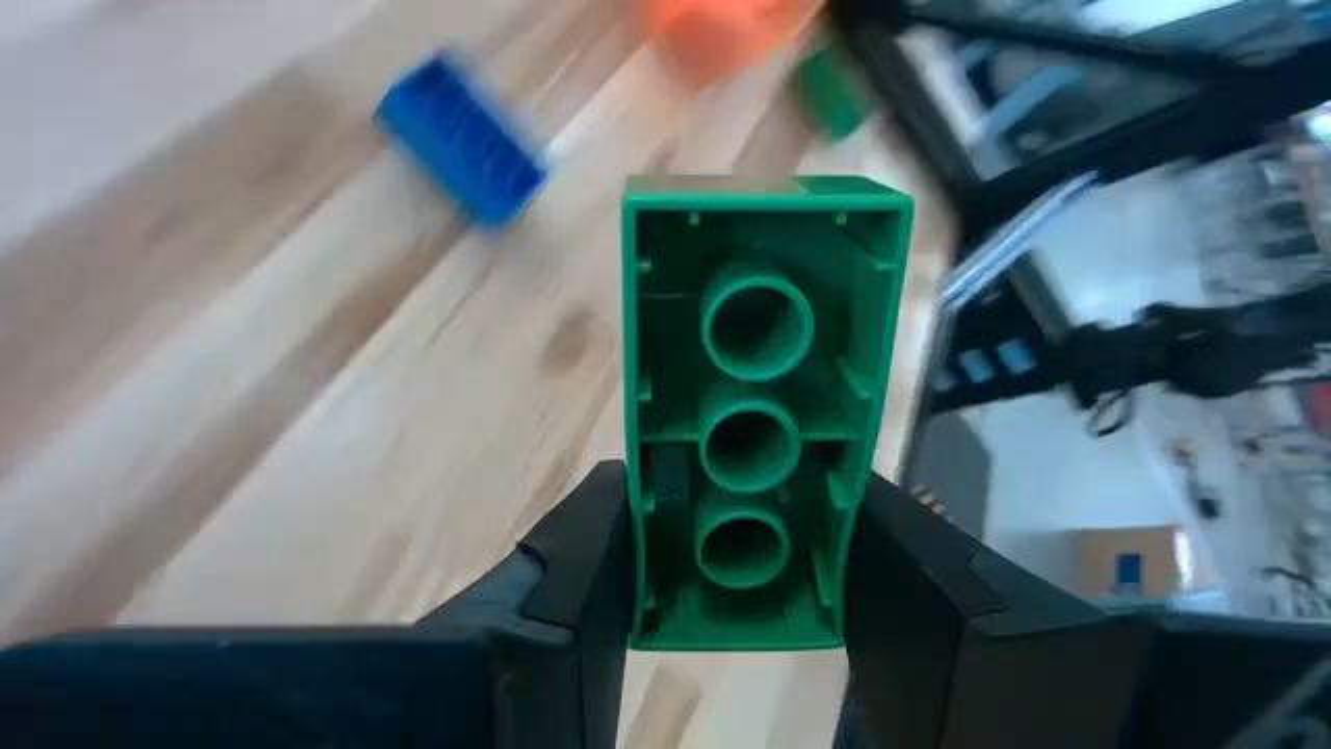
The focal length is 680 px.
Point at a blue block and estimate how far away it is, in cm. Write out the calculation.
Location: (446, 123)
Edge pixels: (430, 173), (495, 111)
Apparent span = sqrt((495 - 430)**2 + (173 - 111)**2) = 90 px
Real span ~ 3.7 cm
Distance = focal length * real span / apparent span = 680 * 3.7 / 90 = 28.0 cm
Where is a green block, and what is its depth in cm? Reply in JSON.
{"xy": [764, 259], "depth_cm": 8.5}
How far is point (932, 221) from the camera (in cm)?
60.1
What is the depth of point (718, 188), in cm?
8.2
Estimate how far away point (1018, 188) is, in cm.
59.2
